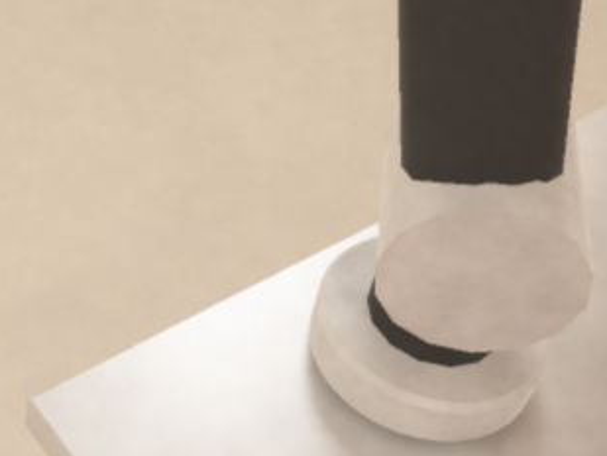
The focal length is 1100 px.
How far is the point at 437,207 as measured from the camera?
537 mm

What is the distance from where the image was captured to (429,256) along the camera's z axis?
1.816 feet

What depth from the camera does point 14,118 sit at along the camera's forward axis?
210.3 cm

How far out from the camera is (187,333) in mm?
661

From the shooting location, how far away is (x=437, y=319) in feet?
1.918
